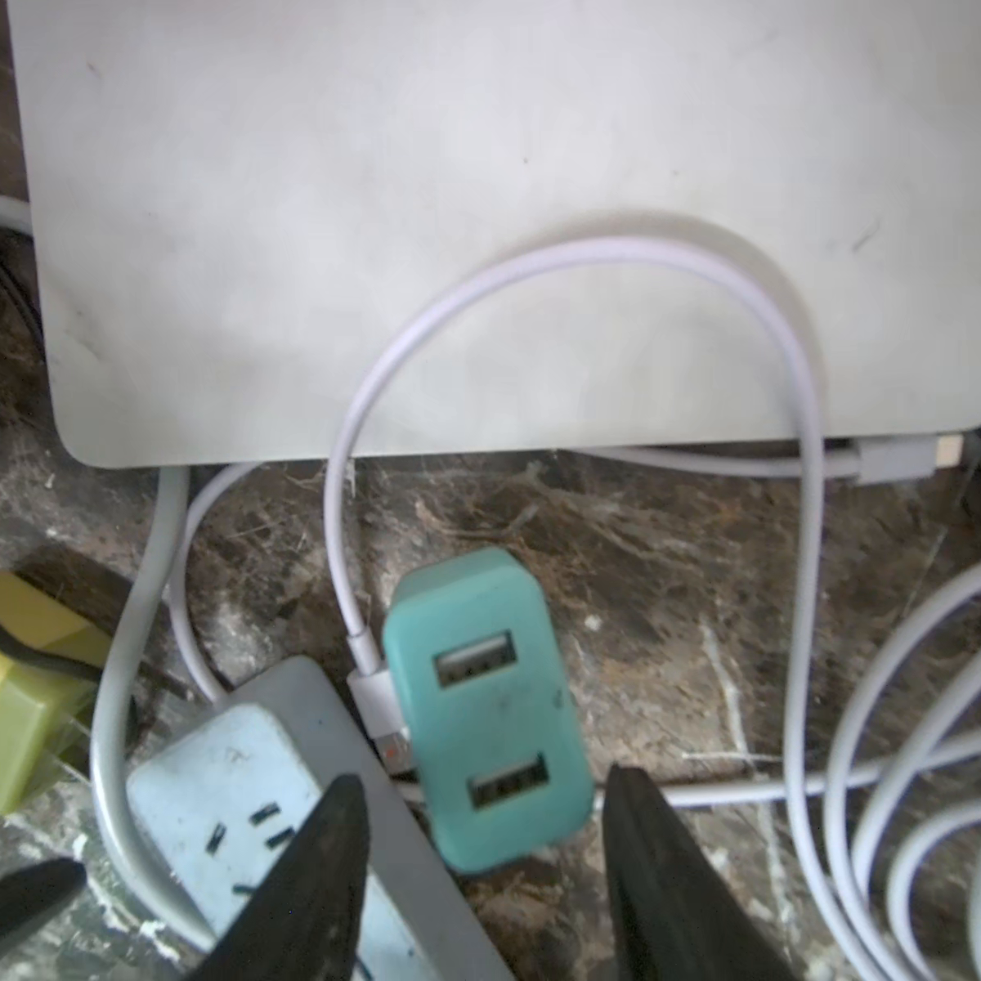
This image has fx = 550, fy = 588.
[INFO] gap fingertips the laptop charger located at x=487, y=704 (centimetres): 1.5
